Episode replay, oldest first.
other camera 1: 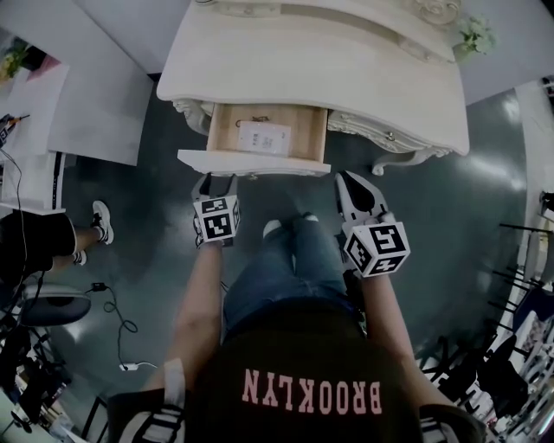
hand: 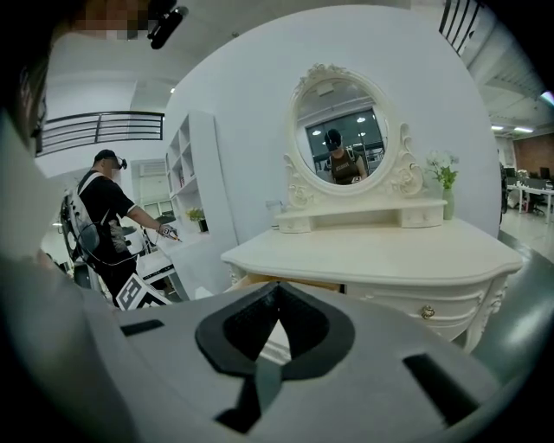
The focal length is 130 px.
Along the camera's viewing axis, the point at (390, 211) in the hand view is 45.7 cm out.
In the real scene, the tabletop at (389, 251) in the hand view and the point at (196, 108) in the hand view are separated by 215.4 cm, point to point.
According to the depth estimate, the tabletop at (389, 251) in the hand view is 28.5 cm from the camera.
